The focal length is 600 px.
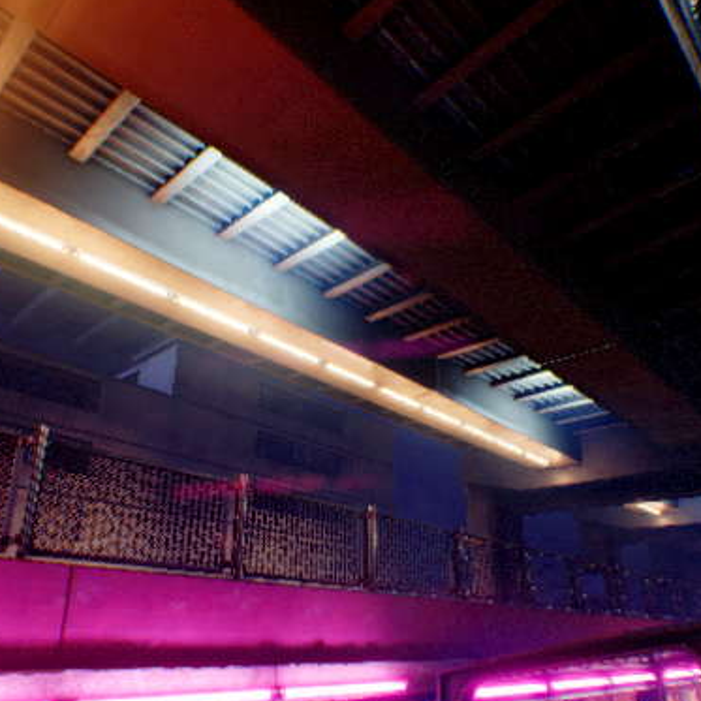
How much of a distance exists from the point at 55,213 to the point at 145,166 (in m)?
2.18

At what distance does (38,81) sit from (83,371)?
18979mm

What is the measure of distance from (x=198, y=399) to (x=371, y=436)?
48.2ft

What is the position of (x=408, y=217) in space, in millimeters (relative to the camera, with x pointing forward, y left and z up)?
(11590, -1004, 2363)

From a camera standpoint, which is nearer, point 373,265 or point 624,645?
point 624,645

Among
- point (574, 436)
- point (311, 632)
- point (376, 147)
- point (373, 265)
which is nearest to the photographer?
point (311, 632)

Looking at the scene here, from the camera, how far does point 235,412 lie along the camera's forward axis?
33630 mm

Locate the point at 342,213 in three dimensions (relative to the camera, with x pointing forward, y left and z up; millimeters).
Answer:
(11458, 200, 2430)

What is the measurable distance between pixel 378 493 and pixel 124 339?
83.0 feet

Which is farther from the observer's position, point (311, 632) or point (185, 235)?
point (185, 235)

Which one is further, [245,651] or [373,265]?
[373,265]

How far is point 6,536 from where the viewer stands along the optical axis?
202 inches

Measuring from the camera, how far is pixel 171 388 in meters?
31.0

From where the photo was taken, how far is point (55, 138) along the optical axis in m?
11.6

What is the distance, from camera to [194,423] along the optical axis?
3122 centimetres

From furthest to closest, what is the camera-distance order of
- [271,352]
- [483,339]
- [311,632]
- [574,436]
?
[574,436] → [483,339] → [271,352] → [311,632]

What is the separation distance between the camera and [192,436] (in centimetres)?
3089

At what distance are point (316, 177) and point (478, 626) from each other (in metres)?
7.91

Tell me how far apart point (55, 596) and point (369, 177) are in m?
8.18

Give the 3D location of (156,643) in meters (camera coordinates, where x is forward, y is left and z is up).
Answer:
(5.32, 1.87, -2.82)

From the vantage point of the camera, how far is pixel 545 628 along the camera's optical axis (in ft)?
36.4

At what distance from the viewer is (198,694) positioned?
5.16m

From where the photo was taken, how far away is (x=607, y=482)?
87.9 feet
